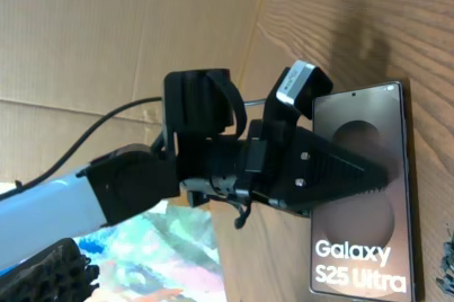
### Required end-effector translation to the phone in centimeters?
Right 7.9 cm, down 14.0 cm and forward 13.1 cm.

